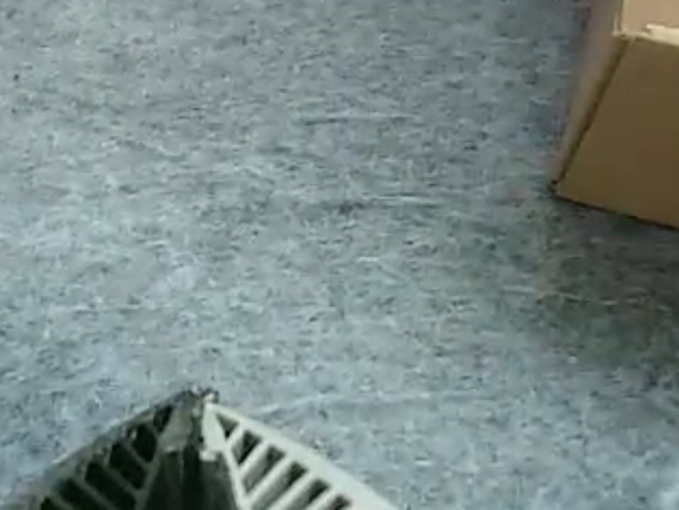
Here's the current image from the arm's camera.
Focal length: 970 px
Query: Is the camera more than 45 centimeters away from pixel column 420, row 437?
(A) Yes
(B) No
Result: B
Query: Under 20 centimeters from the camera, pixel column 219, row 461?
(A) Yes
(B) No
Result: A
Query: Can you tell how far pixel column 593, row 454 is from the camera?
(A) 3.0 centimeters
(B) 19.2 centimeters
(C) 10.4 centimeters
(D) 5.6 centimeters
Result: B
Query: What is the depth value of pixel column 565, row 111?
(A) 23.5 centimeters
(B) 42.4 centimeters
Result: A
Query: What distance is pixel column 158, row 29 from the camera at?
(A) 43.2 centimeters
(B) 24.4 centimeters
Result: B
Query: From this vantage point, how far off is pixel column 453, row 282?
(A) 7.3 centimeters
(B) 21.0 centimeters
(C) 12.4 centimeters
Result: B
